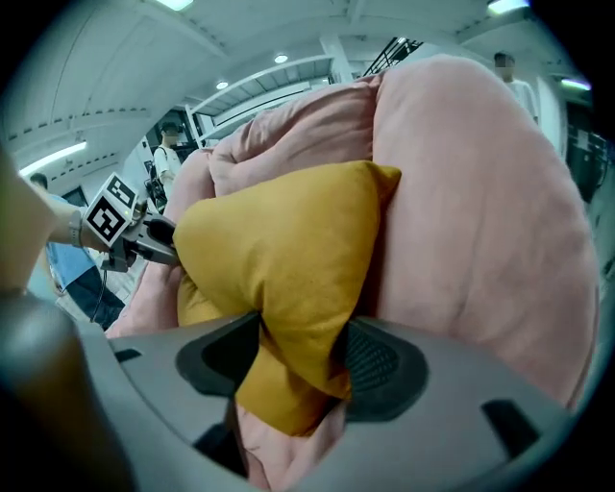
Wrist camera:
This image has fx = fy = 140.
Which has the lower depth value, the surface at (x=404, y=208) or the surface at (x=221, y=127)? Return JSON.
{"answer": "surface at (x=404, y=208)"}

I'd like to know the distance between the surface at (x=387, y=153) and the surface at (x=229, y=321). Answer in cm. Return JSON.
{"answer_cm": 17.8}

How far into the scene is the surface at (x=231, y=192), counting from the camera in cm? Return JSON.
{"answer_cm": 25.8}

